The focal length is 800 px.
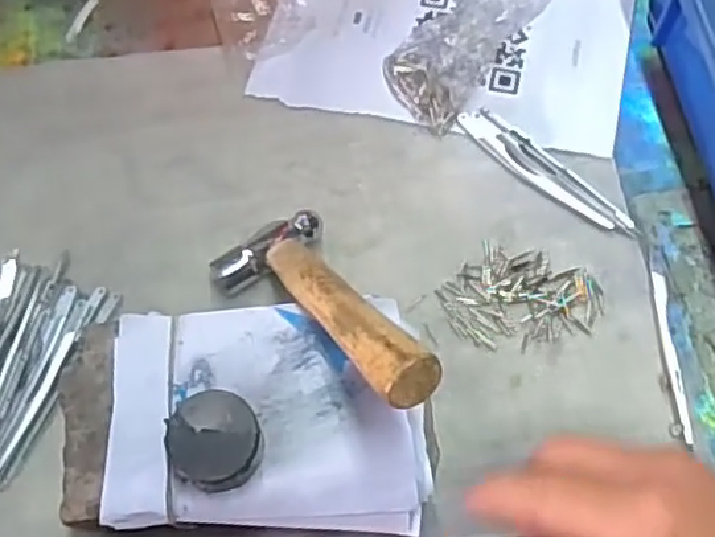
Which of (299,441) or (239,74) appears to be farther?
(239,74)

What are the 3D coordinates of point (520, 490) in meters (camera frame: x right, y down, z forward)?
(0.058, 0.079, 0.295)

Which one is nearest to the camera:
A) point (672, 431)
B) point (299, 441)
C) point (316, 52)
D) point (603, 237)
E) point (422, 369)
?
point (422, 369)

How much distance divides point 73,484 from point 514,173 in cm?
27.4

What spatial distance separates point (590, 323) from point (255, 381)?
0.566ft

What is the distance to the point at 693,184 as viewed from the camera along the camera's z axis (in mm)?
445

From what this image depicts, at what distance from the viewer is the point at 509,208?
43.9 cm

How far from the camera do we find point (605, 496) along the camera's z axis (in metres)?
0.275

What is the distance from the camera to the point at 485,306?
1.366 ft

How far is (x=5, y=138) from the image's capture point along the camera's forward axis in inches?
17.45

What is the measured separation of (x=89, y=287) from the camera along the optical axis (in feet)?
1.354

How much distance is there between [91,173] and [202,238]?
7.6 cm

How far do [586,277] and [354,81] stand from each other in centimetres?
16.9

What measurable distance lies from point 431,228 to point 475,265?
0.031 meters

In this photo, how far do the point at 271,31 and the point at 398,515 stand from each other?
28.7 cm

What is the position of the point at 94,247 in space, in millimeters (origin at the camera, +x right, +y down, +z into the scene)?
(-141, -11, 423)

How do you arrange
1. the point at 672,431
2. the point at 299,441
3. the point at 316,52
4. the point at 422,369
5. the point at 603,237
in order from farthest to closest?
the point at 316,52, the point at 603,237, the point at 672,431, the point at 299,441, the point at 422,369

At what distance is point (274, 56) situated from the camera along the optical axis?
1.545ft

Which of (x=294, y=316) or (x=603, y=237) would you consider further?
(x=603, y=237)

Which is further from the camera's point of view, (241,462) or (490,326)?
(490,326)

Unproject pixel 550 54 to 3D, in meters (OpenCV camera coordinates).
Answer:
(0.112, -0.124, 0.471)

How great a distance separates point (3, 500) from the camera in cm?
37.6

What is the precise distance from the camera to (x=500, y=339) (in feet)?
1.347
